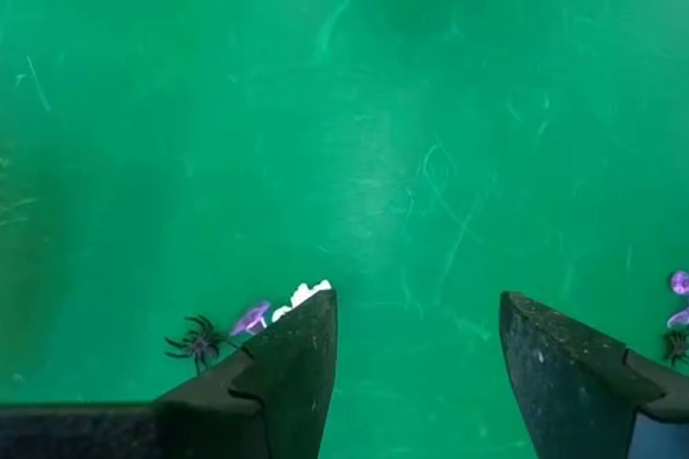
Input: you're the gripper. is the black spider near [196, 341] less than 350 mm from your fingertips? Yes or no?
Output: Yes
